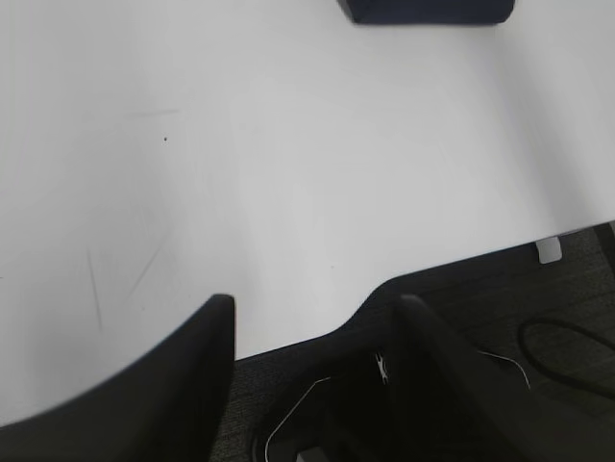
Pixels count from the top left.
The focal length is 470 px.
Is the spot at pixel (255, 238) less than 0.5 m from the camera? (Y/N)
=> Y
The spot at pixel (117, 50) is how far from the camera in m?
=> About 0.356 m.
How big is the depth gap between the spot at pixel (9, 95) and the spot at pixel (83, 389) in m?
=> 0.047 m.
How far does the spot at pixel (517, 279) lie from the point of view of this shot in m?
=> Depth: 1.047 m.
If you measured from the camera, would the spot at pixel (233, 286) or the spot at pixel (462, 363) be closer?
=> Should be the spot at pixel (462, 363).
